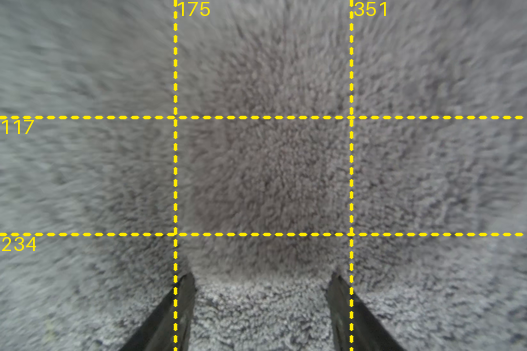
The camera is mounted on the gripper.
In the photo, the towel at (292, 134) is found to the right of the gripper.
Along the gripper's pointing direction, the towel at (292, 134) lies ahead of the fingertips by 1.7 centimeters.
